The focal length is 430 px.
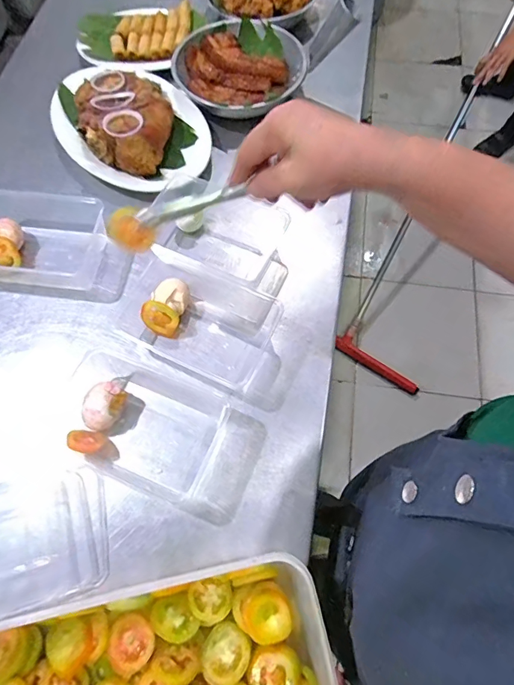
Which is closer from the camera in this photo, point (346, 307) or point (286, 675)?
point (286, 675)

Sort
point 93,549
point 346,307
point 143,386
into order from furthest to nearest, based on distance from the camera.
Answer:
1. point 346,307
2. point 143,386
3. point 93,549

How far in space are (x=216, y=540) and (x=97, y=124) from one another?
1.850 ft

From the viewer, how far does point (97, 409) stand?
0.461 metres

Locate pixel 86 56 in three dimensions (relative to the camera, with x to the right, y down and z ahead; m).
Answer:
(-0.300, -0.503, 0.748)

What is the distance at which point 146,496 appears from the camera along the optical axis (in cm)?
45.9

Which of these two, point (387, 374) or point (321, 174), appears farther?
point (387, 374)

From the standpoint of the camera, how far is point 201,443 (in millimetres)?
478

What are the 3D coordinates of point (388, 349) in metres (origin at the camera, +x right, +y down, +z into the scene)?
(0.449, 0.024, 1.451)

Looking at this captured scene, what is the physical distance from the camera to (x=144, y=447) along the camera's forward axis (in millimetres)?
478

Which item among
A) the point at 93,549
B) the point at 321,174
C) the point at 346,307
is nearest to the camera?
the point at 321,174

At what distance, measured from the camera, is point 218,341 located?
532mm

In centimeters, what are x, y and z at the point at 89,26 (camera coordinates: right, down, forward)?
(-30.7, -57.9, 77.9)

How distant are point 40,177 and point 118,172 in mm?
127

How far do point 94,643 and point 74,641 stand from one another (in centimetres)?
1.9

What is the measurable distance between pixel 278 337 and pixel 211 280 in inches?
4.71

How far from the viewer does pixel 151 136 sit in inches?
23.89

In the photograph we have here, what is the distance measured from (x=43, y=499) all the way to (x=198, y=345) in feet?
0.780

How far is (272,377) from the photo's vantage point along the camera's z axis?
511mm

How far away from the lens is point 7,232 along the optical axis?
56.4 centimetres

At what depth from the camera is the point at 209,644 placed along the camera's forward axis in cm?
39.2

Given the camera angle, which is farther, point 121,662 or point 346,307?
point 346,307

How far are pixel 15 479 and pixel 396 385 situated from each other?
125.9 centimetres
